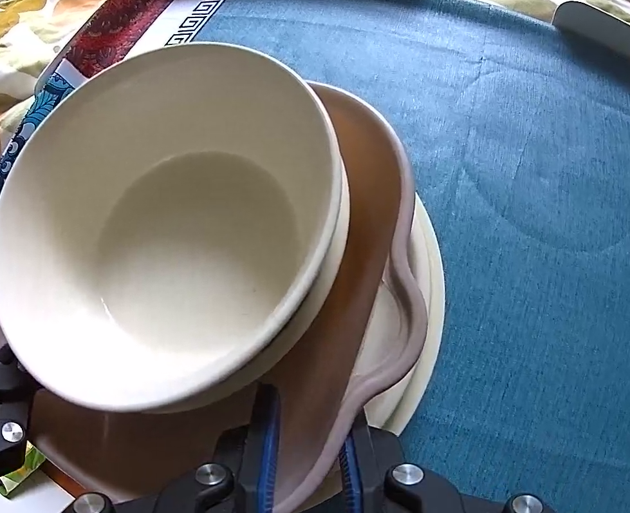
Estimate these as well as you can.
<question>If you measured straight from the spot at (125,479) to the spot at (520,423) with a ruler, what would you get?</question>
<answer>166 mm</answer>
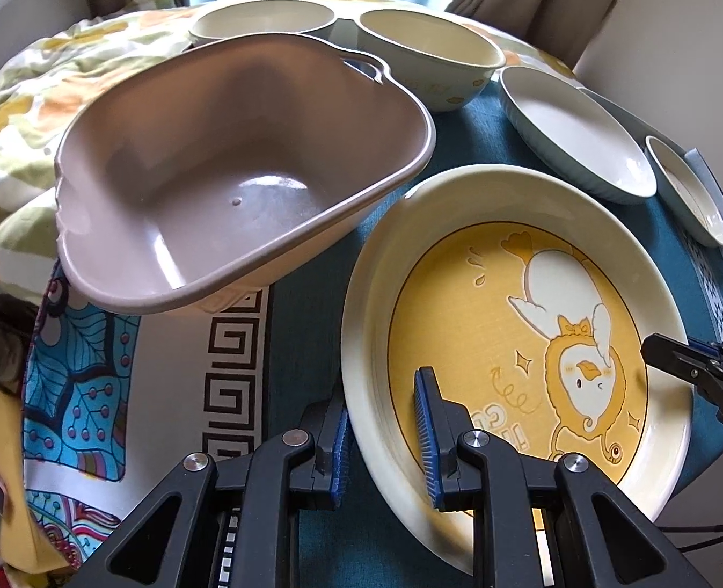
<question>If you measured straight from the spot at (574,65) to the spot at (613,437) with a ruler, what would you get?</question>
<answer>1492 mm</answer>
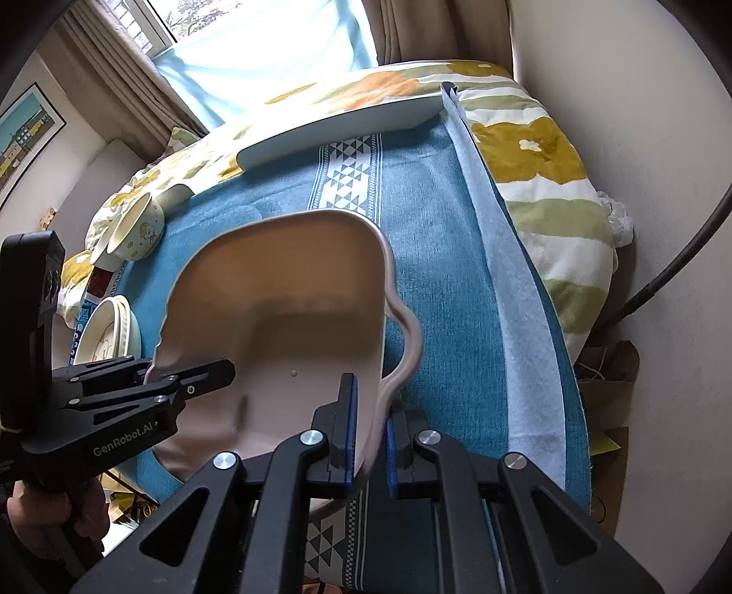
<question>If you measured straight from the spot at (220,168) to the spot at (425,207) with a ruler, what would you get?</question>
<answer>845 mm</answer>
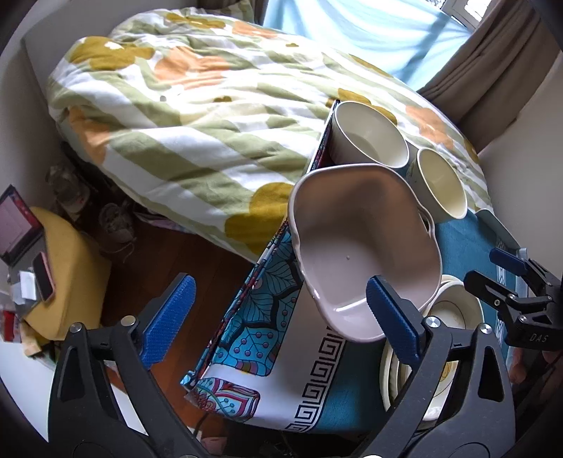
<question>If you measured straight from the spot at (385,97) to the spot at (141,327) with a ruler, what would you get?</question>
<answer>996 mm</answer>
